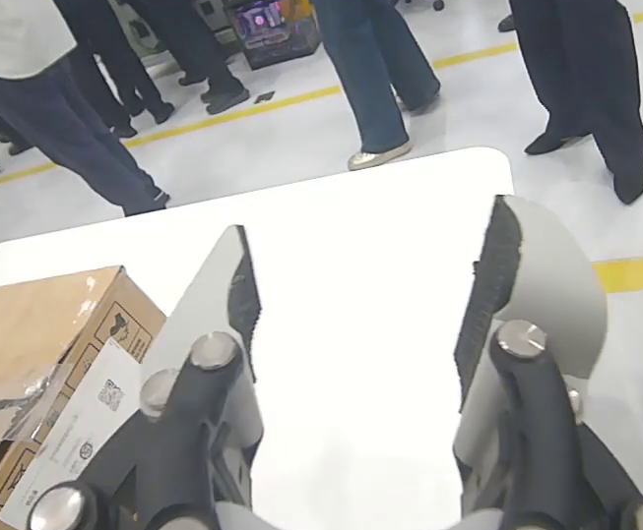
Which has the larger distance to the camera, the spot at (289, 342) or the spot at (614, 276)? The spot at (614, 276).
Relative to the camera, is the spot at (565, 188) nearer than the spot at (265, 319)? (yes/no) No.
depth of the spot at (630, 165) 107.5 cm.
